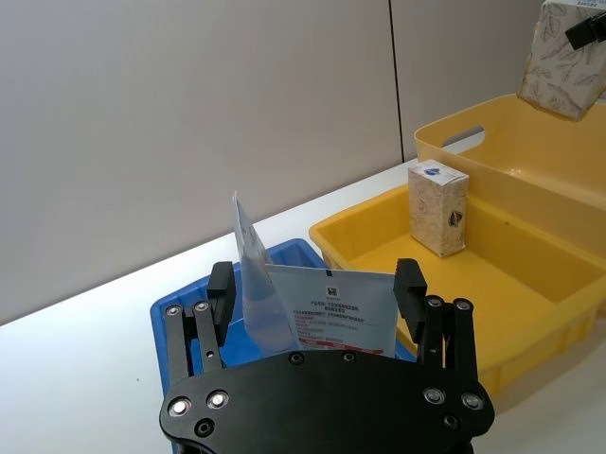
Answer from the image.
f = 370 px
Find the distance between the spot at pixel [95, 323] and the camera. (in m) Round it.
0.46 m
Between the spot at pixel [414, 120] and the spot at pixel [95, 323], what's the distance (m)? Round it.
0.61 m
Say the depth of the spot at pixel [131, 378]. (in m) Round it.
0.39 m
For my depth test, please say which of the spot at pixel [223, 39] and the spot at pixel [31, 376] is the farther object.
the spot at pixel [223, 39]
